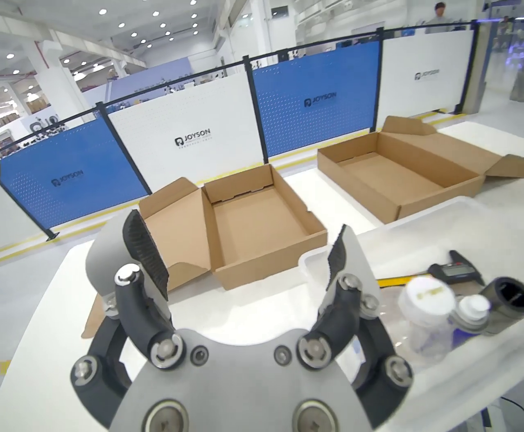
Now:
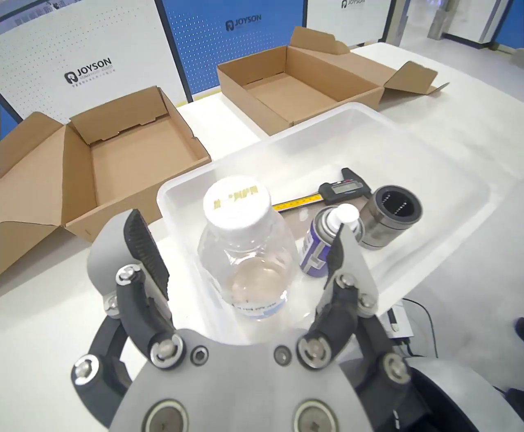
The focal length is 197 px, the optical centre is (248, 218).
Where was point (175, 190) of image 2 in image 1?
[311, 259]
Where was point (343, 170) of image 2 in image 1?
[451, 252]
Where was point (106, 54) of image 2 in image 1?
[207, 126]
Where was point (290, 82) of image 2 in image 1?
[380, 161]
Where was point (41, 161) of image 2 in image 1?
[183, 214]
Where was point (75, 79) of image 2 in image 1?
[182, 143]
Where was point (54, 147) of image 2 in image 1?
[193, 205]
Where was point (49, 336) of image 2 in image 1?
hidden
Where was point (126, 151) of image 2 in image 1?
[241, 212]
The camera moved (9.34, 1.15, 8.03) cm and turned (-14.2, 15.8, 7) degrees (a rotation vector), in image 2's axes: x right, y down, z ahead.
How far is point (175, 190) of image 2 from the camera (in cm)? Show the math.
Match in image 1: (311, 259)
Lens distortion: small
Without the rotation = (311, 259) rotated by (14.2, -15.8, -7) degrees = (255, 204)
Disparity in x = 255 − 175 = 80 px
Pixels from centre = 255 − 248 = 7 px
Depth = (focal length × move right − pixels from centre × move ahead) ÷ disparity = (197 × 9.34 − 7 × 8.03) ÷ 80 = (1839.98 − 56.21) ÷ 80 = 1783.77 ÷ 80 = 22.3 cm
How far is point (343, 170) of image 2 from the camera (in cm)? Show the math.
Match in image 1: (451, 252)
Lens distortion: too large to triangulate
Depth by eye ≈ 32.0 cm
